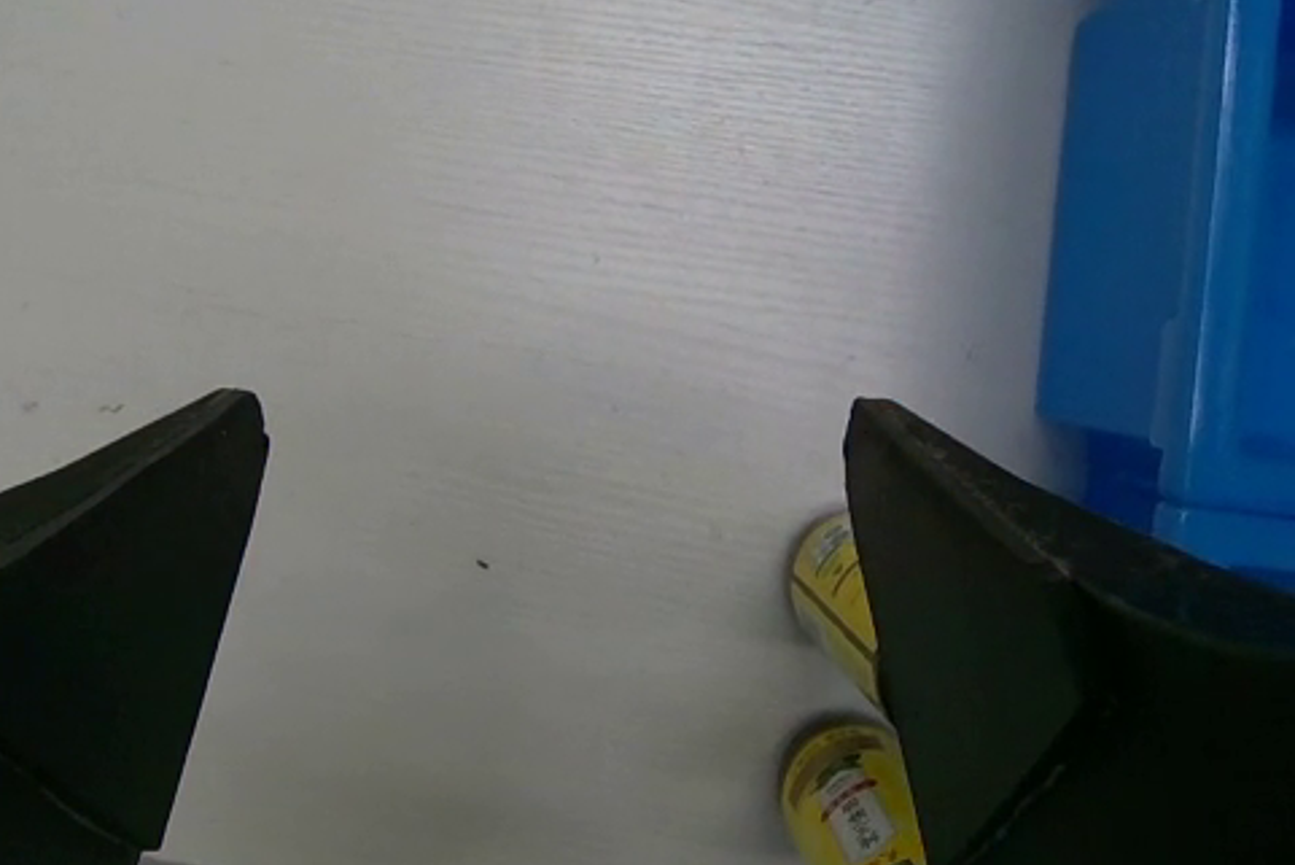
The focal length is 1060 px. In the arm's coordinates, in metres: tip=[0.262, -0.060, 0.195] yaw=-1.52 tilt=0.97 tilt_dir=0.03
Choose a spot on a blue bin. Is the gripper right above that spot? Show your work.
Blue bin: pixel (1247, 262)
Going straight down, the gripper lands at: (562, 402)
Gap right in the picture ≈ 0.148 m
Gap up in the picture ≈ 0.031 m
Picture right, in the arm's axes = (cos(yaw), sin(yaw)) = (cos(-1.52), sin(-1.52)) = (0.051, -0.999)
Picture up, in the arm's axes = (-sin(yaw), cos(yaw)) = (0.999, 0.051)
Move = gap right × picture right + gap up × picture up = 0.148 × (0.051, -0.999) + 0.031 × (0.999, 0.051) = (0.039, -0.146) m
New position = tip + move = (0.262, -0.060) + (0.039, -0.146) = (0.301, -0.206) m
Distance to move = √(0.039² + (-0.146)²) = 0.151 m
Lined up (within 0.02 m)? 0.151 ≥ 0.02, so no
